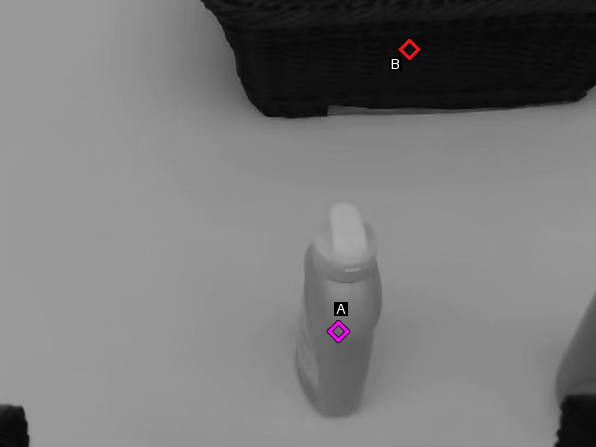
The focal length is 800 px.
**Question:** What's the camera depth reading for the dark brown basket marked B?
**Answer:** 48.4 centimeters

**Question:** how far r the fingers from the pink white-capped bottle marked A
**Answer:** 22.4 centimeters

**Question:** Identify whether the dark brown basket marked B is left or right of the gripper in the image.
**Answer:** right

